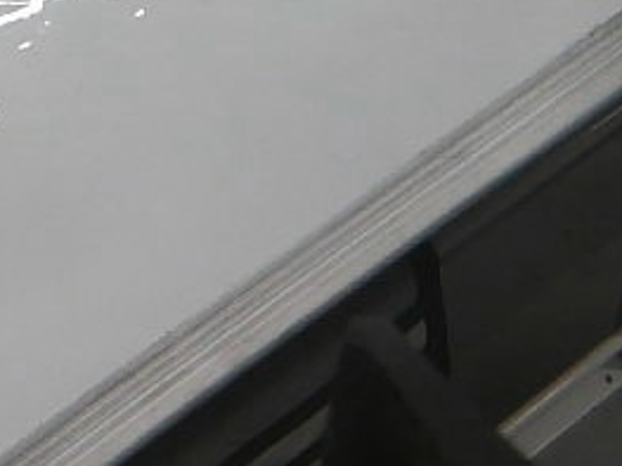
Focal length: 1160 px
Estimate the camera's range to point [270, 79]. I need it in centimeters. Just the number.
31.2

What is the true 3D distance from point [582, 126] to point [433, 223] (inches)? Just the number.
2.3

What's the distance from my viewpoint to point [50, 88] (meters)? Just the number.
0.286

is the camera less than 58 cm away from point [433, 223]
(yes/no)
yes

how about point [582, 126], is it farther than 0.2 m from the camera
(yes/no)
yes

